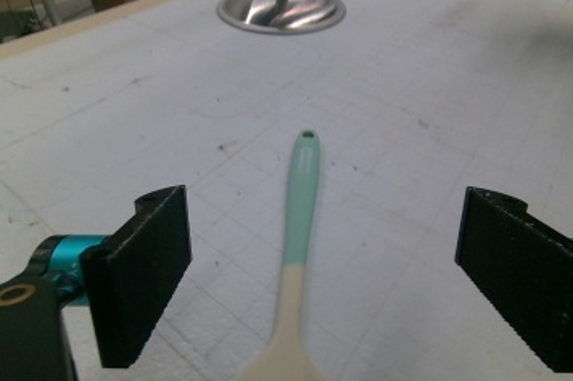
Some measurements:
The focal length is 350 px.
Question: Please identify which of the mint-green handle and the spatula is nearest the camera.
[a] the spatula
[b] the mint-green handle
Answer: [a]

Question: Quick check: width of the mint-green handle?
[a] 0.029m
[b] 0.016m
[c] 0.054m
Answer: [b]

